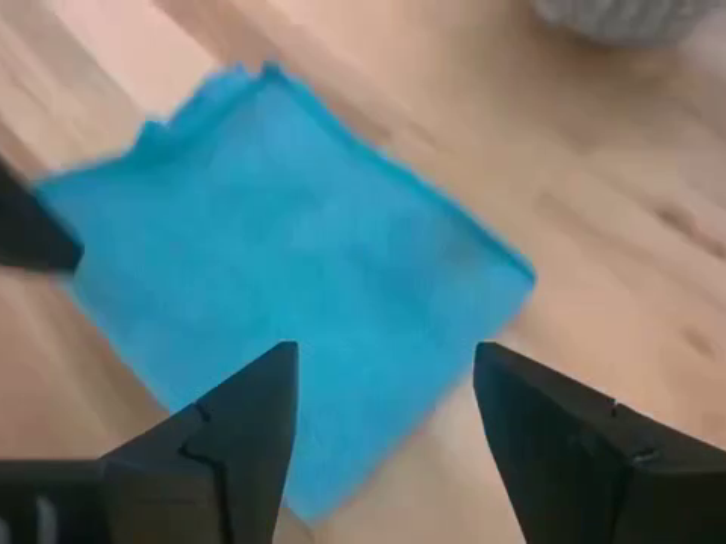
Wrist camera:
(1) I'd like the distance from the camera to pixel column 527, row 70. [mm] Just the number.
Solution: 226
(2) Say whether pixel column 348, row 438 sits closer to the lens than pixel column 431, row 136 does.
Solution: Yes
(3) How far into the scene is pixel column 235, row 253, counting from the camera? [mm] Just the number.
Solution: 192
(4) Which is further into the scene, pixel column 663, row 95 or pixel column 628, row 266?
Solution: pixel column 663, row 95
